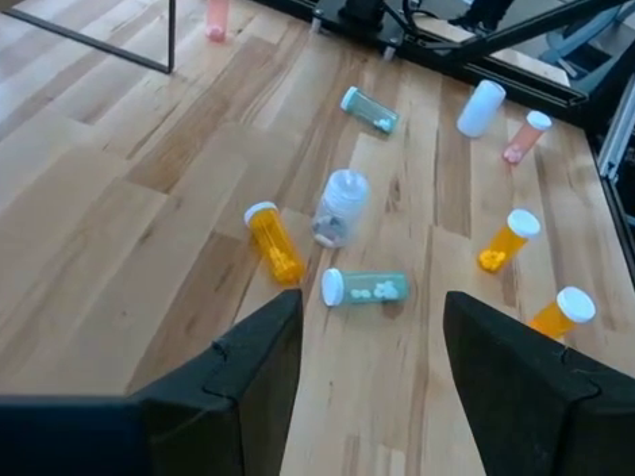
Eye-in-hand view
Relative to the white cap at pixel (574, 302), is the orange bottle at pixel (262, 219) up or down in the image?
Up

Which horizontal direction in the frame leads the white cap at pixel (574, 302) to the orange bottle?
Left

